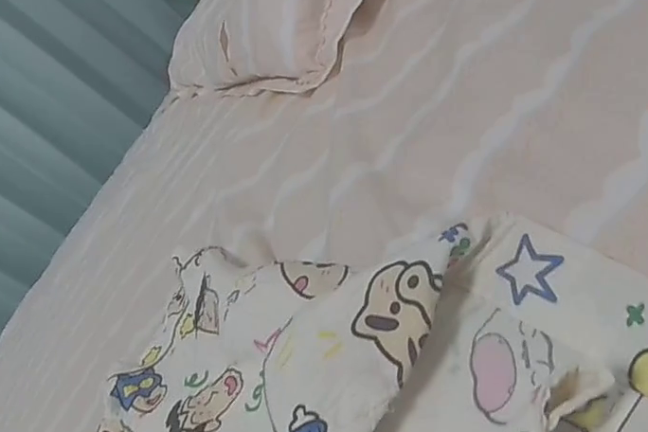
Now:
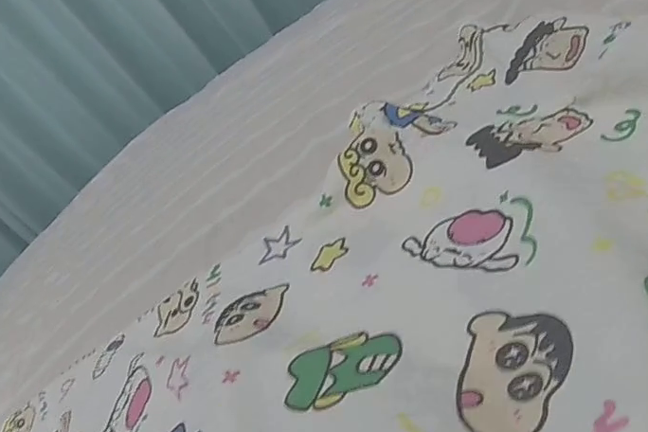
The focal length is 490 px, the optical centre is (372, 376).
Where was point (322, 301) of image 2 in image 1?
out of view
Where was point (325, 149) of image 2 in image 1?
[107, 398]
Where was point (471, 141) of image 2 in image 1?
[168, 422]
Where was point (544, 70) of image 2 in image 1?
[207, 333]
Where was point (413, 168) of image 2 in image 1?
out of view
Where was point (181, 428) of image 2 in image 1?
out of view
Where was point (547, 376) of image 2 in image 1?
out of view
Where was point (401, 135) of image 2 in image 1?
[126, 421]
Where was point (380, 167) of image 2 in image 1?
out of view
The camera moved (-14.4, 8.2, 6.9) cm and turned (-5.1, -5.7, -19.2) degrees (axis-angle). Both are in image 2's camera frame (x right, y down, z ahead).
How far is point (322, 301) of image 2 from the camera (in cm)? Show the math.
In image 1: out of view, so can't triangulate
Depth ≈ 22.4 cm
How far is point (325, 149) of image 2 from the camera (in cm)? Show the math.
In image 1: (107, 398)
Lens distortion: too large to triangulate
Depth ≈ 34.4 cm
